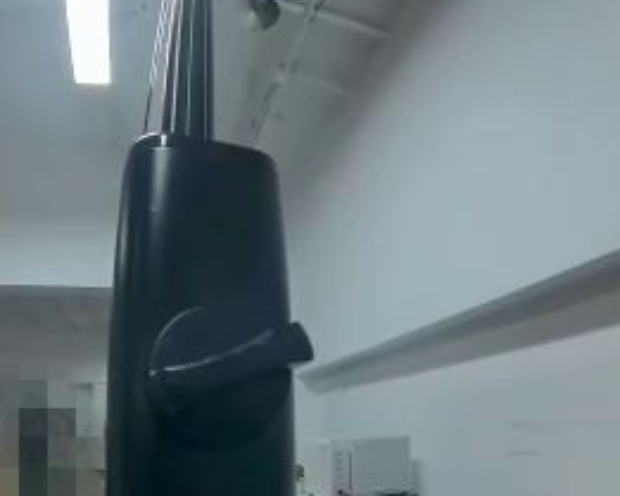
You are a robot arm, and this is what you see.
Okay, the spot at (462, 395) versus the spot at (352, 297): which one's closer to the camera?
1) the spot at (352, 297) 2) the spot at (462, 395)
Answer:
2
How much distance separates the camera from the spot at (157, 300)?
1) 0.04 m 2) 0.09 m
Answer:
2
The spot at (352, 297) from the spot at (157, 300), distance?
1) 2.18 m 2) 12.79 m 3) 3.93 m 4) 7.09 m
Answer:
1
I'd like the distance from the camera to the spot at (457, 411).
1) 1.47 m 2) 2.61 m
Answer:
1
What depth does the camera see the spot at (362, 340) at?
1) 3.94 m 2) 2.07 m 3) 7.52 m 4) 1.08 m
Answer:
2
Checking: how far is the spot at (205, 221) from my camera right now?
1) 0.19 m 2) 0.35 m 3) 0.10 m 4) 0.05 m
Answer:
3
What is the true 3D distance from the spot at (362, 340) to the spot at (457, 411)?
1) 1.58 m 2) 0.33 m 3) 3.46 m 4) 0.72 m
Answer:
4
